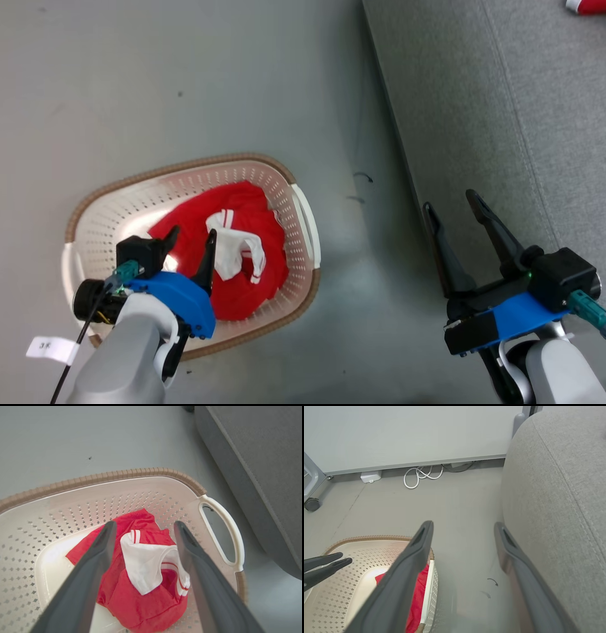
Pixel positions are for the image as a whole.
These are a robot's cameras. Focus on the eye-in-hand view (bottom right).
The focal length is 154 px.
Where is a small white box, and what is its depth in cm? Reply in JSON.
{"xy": [370, 476], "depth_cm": 77.6}
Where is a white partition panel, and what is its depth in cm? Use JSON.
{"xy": [390, 434], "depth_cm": 61.2}
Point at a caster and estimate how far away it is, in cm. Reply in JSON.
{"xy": [312, 504], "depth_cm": 68.5}
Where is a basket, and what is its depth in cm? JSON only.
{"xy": [369, 539], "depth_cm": 38.2}
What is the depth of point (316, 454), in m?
0.67
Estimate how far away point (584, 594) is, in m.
0.13
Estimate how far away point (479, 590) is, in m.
0.43
